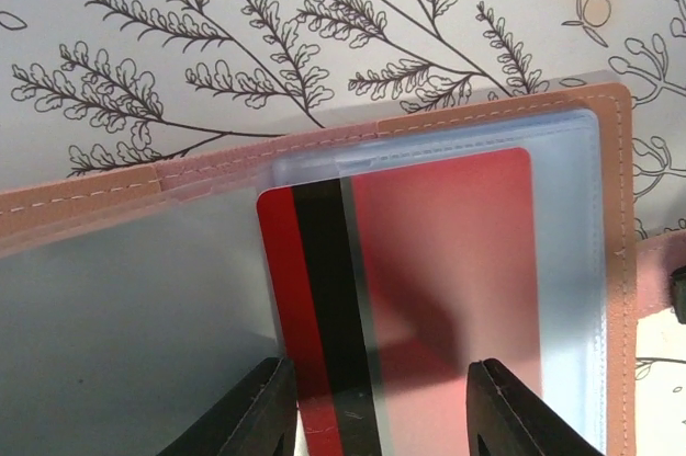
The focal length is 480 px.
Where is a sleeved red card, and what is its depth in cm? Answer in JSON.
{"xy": [401, 243], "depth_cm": 9.4}
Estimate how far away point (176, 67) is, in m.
0.089
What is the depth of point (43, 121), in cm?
8.6
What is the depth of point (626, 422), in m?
0.132
